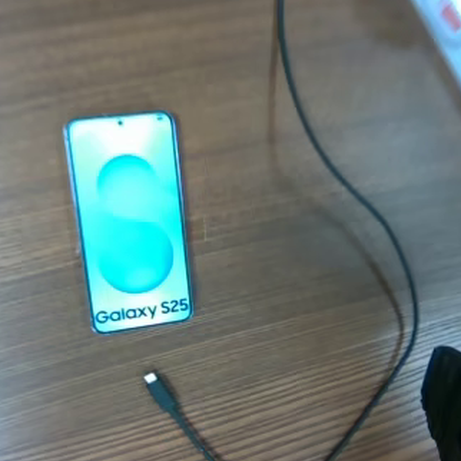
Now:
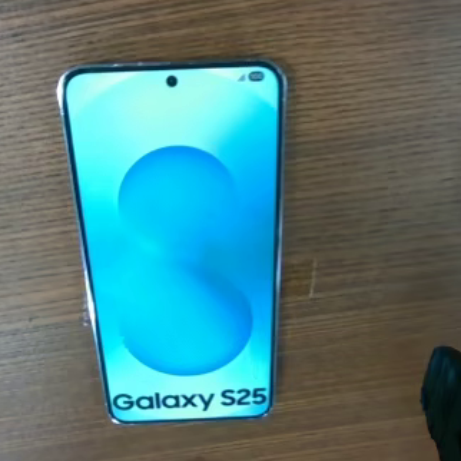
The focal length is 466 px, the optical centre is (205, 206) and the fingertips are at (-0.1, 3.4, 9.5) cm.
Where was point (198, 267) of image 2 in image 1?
[141, 222]
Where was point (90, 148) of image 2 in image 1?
[81, 160]
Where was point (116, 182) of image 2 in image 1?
[95, 177]
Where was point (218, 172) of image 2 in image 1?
[146, 167]
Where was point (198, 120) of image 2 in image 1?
[134, 141]
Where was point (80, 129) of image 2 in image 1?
[76, 150]
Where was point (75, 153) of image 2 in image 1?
[73, 162]
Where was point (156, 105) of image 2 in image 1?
[113, 134]
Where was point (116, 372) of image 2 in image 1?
[97, 296]
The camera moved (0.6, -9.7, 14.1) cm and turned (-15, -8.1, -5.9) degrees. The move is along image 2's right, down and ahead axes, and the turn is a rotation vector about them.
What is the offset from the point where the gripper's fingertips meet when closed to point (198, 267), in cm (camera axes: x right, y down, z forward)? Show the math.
Match in image 1: (141, 222)
Lens distortion: small
With the camera's turn undone = (141, 222) rotated by (15, 8.1, 5.9) degrees = (212, 95)
Shift in y = 95 - 267 = -172 px
Pixels from centre = 95 - 206 = -111 px
Depth = (focal length * move down - pixels from centre * move ahead) / shift = (466 * (-9.7) - (-111) * 14.1) / (-172) = (-4520.2 - (-1565.1)) / (-172) = -2955.1 / (-172) = 17.2 cm
Right of the camera = (x - centre x) * depth / focal length = (198 - 205) * 17.2 / 466 = -0.3 cm
Down from the camera = (y - centre y) * depth / focal length = (267 - 206) * 17.2 / 466 = 2.3 cm
From the fingertips = (right, down, depth) - fingertips = (-0.3, 2.3, 17.2) - (-0.1, 3.4, 9.5) = (-0.2, -1.1, 7.7) cm
Would the fingertips close on that exact spot? no
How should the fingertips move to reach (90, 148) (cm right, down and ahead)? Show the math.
Match in image 1: (81, 160)
Lens distortion: small
With the camera's turn undone = (81, 160) rotated by (15, 8.1, 5.9) degrees = (156, 24)
Shift in y = 24 - 148 = -124 px
Pixels from centre = 24 - 206 = -182 px
Depth = (focal length * move down - pixels from centre * move ahead) / shift = (466 * (-9.7) - (-182) * 14.1) / (-124) = (-4520.2 - (-2566.2)) / (-124) = -1954 / (-124) = 15.8 cm
Right of the camera = (x - centre x) * depth / focal length = (90 - 205) * 15.8 / 466 = -3.9 cm
Down from the camera = (y - centre y) * depth / focal length = (148 - 206) * 15.8 / 466 = -2.0 cm
From the fingertips = (right, down, depth) - fingertips = (-3.9, -2.0, 15.8) - (-0.1, 3.4, 9.5) = (-3.8, -5.4, 6.3) cm
Would the fingertips close on that exact spot? no
